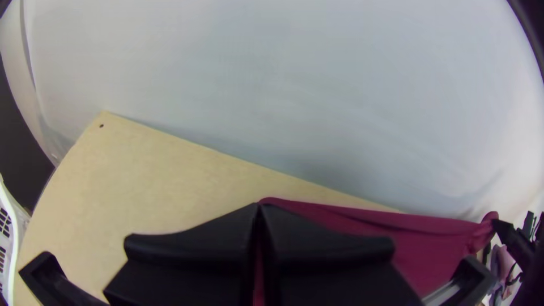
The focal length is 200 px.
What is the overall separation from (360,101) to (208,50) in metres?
0.150

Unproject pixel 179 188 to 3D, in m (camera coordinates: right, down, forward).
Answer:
(-0.082, 0.034, 0.190)

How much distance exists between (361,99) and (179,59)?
180mm

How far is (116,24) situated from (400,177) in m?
0.412

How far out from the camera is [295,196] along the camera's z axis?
0.219 meters

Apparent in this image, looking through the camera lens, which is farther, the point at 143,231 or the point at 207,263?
the point at 143,231

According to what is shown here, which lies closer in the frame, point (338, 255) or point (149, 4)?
point (338, 255)

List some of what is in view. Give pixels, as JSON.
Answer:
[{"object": "shirt", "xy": [431, 244]}]

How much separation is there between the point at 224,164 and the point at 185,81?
10.2cm

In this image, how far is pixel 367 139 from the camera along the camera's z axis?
0.652 feet

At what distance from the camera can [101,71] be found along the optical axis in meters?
0.173

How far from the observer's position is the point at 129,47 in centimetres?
15.1

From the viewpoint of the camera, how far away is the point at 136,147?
0.205 m

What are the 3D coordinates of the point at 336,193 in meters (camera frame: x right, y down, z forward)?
(0.101, 0.047, 0.235)

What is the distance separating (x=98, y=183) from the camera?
16.4 centimetres

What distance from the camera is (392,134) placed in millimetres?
186

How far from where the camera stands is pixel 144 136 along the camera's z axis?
0.217 m

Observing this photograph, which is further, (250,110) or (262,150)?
(262,150)
